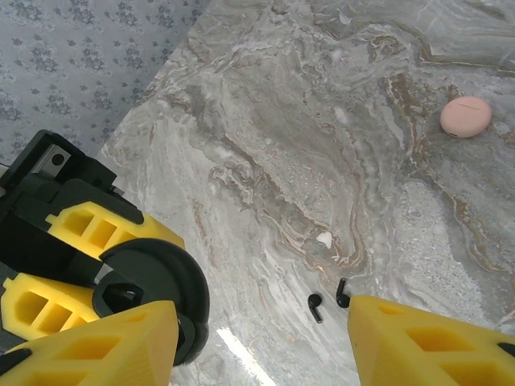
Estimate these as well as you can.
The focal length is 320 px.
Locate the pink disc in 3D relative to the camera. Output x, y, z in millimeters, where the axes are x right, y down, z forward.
235, -86, 352

